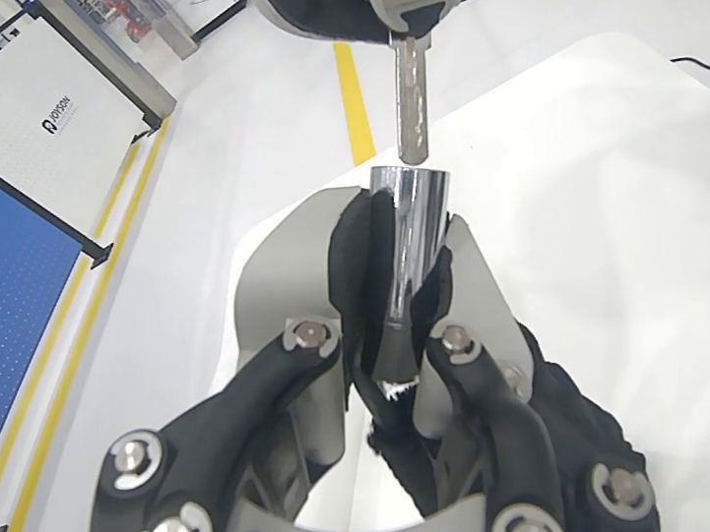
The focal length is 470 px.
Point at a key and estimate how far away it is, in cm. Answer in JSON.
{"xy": [414, 112], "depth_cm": 11.2}
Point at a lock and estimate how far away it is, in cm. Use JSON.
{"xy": [414, 211], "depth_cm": 10.8}
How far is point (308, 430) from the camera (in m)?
0.085
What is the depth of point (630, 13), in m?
1.551
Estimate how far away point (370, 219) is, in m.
0.111
